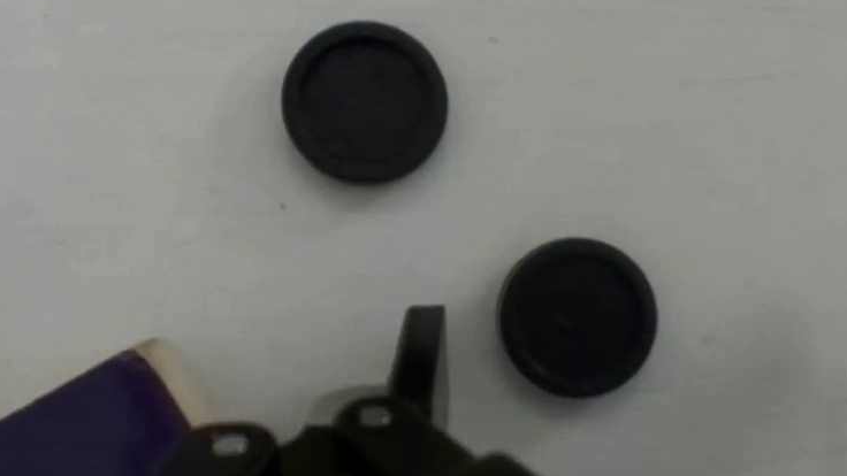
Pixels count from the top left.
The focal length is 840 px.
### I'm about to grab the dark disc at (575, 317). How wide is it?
Looks like 3.1 centimeters.

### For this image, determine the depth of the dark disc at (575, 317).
16.3 centimeters, roughly.

